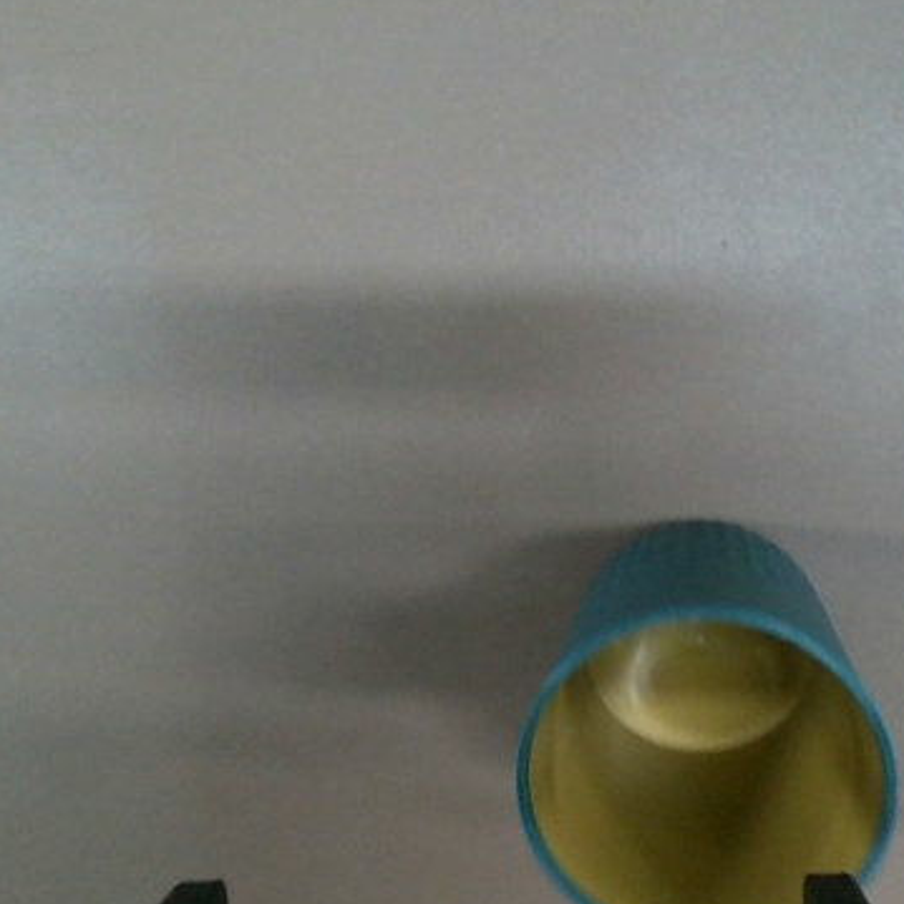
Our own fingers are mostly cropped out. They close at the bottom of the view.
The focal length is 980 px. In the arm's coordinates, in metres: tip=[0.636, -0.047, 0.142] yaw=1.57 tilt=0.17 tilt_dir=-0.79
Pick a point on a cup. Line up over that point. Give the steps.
Cup: at (706, 759)
Spot straight below the gripper: (600, 623)
Gap right in the picture ≈ 0.033 m
Gap up in the picture ≈ -0.042 m
Picture right, in the arm's axes = (cos(yaw), sin(yaw)) = (cos(1.57), sin(1.57)) = (0.001, 1.000)
Picture up, in the arm's axes = (-sin(yaw), cos(yaw)) = (-1.000, 0.001)
Move = gap right × picture right + gap up × picture up = 0.033 × (0.001, 1.000) + (-0.042) × (-1.000, 0.001) = (0.042, 0.033) m
Goal = tip + move = (0.636, -0.047) + (0.042, 0.033) = (0.678, -0.014) m
Length of the move = √(0.042² + 0.033²) = 0.053 m
Lined up already (within 0.02 m)? 0.053 ≥ 0.02, so no
